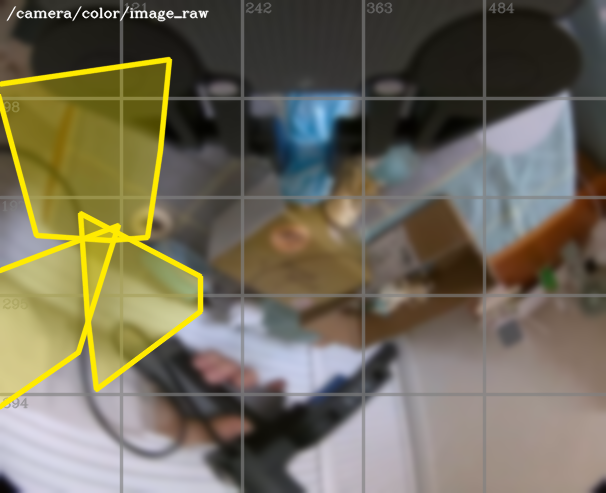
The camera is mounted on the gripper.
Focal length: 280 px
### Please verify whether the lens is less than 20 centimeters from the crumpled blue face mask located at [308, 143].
Yes

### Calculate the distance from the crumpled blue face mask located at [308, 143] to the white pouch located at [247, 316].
29.3 centimeters

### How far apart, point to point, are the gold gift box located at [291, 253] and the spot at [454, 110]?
18.5 centimeters

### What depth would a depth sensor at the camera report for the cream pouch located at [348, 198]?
24.1 centimeters

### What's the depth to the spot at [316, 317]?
31.8 centimeters

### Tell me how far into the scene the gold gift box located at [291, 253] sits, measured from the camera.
23.4 centimeters

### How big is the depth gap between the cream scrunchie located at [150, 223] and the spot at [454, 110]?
20.5 centimeters

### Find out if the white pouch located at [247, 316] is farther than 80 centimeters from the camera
No

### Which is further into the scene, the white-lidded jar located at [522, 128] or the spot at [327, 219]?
The spot at [327, 219]

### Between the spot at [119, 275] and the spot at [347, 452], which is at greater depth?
The spot at [347, 452]

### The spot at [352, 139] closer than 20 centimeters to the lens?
Yes

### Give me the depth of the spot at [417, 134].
8.2 centimeters

